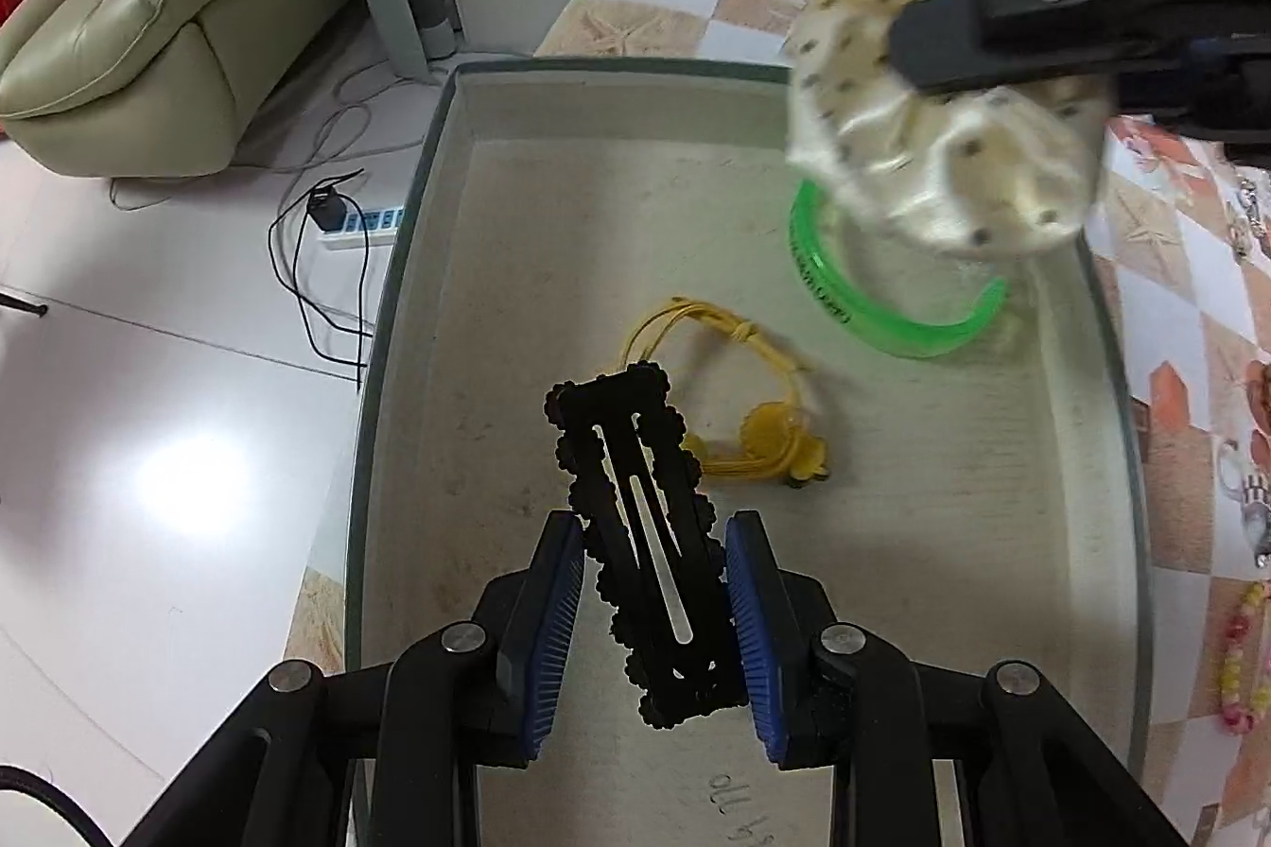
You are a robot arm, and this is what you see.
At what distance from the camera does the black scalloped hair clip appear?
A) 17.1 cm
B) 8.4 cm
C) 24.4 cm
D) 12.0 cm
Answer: D
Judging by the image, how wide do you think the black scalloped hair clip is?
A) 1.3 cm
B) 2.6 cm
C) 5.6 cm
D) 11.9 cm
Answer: B
